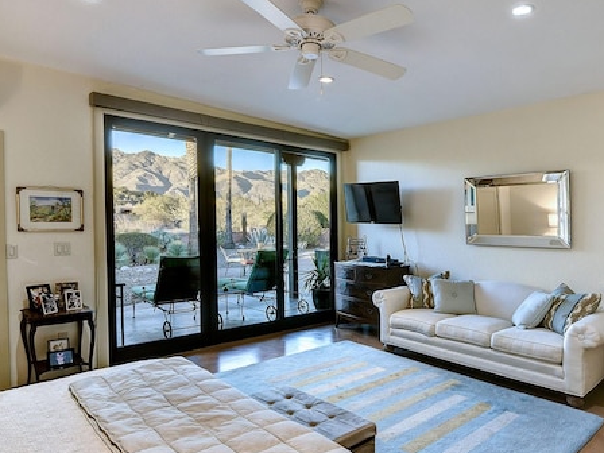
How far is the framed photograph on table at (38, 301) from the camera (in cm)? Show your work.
Edges: (39, 284), (39, 313)
Real size: about 24.7 cm
Size in pixels = 313 - 284 = 29 px
Focal length: about 440 px
Depth = focal length * real size / size in pixels = 440 * 24.7 / 29 = 374.8 cm
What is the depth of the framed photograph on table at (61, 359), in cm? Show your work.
Edges: (47, 358), (75, 358)
Real size: about 24.0 cm
Size in pixels = 75 - 47 = 28 px
Depth = focal length * real size / size in pixels = 440 * 24.0 / 28 = 377.1 cm
